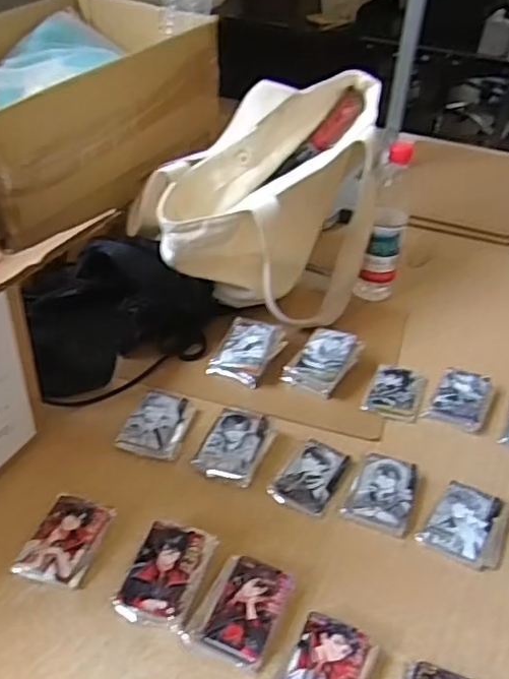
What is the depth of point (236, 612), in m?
0.527
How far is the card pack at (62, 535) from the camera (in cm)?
57.8
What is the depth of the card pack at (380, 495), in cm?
63.4
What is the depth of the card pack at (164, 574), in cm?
55.5
